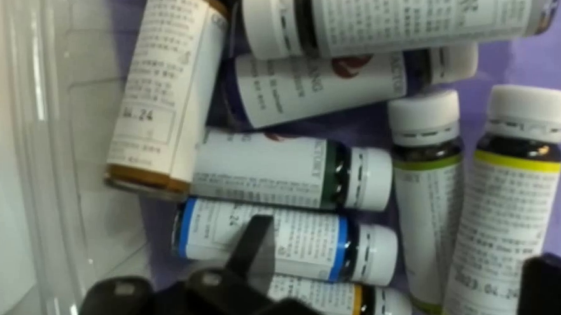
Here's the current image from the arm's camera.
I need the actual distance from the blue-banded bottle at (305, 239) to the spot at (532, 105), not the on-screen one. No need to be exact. 8 centimeters.
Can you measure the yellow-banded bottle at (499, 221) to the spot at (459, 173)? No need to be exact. 2 centimeters.
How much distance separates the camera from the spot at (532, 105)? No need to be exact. 13 centimeters.
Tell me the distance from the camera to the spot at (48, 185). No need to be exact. 19 centimeters.
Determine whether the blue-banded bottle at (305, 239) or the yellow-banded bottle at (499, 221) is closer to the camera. The yellow-banded bottle.
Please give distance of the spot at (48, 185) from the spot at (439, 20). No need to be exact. 15 centimeters.
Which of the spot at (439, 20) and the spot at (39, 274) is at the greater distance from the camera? The spot at (39, 274).
